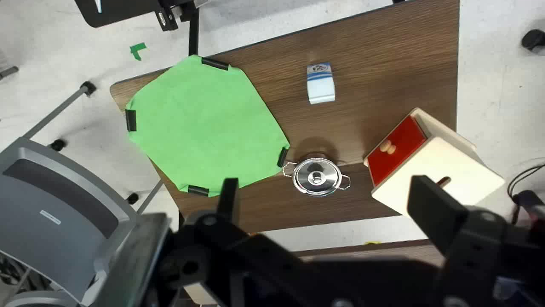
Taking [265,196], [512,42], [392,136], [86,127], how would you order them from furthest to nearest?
[86,127] → [512,42] → [265,196] → [392,136]

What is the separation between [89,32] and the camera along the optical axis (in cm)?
125.1

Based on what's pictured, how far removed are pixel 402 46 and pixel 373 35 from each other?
0.170ft

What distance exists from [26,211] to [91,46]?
69.6 centimetres

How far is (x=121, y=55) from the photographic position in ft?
4.226

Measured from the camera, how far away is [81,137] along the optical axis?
1561 mm

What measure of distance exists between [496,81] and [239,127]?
3.244 feet

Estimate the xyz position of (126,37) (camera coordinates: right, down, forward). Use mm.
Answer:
(-583, -464, 1247)

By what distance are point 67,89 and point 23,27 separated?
277 mm

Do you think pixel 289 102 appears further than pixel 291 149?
No

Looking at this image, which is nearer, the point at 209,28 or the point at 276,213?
the point at 276,213

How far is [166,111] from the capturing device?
63.0 centimetres

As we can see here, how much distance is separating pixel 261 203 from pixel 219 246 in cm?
66.1

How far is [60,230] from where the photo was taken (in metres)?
1.000

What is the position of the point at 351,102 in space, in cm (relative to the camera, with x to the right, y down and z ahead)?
(14.5, -9.4, 57.7)

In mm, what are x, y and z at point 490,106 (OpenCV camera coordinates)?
(798, -173, 1146)

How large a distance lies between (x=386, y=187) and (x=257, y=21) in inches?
33.84

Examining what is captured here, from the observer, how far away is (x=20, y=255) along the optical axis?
0.884 metres

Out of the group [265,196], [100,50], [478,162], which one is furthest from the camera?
[100,50]

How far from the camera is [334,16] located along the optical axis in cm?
110.8

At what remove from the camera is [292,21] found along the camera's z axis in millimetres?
1134

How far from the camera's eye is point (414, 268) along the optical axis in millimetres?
92

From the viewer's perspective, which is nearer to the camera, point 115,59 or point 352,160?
point 352,160
